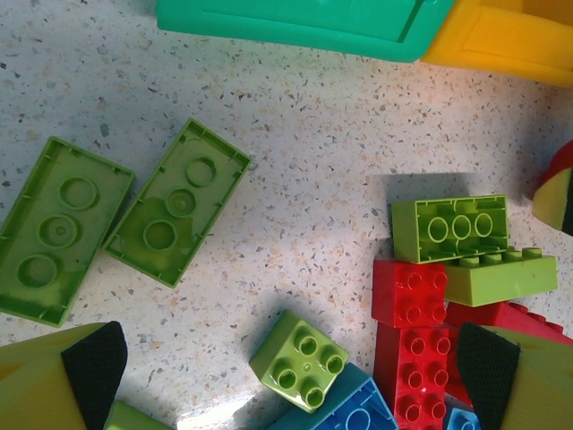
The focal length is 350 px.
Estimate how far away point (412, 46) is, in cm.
16.0
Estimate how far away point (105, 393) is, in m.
0.085
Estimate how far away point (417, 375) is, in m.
0.173
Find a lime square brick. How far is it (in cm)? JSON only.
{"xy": [297, 362], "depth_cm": 15.2}
